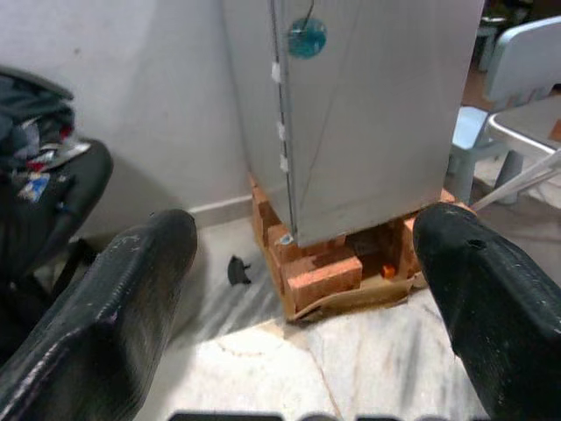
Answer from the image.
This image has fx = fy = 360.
<question>How far away from the viewer does the spot at pixel 304,212 sit?</question>
<answer>Depth: 83.0 cm.</answer>
<question>Estimate how far from the lens the bricks @ 320,272 is.</question>
<answer>It's 93.8 cm away.</answer>
<question>dist the spot at pixel 212,70 to the bricks @ 320,272?</question>
<answer>Close to 65.0 cm.</answer>
<question>Where along the depth axis is the spot at pixel 212,70, counting from the camera?</question>
<answer>Maybe 103.2 cm.</answer>
<question>How far away from the viewer does the spot at pixel 491,142 sit?</question>
<answer>Depth: 106.7 cm.</answer>
<question>what depth is the spot at pixel 301,47 at</question>
<answer>61.5 cm or so.</answer>
<question>How far does the spot at pixel 313,144 sit from the spot at pixel 301,47?</question>
<answer>That's roughly 19.0 cm.</answer>
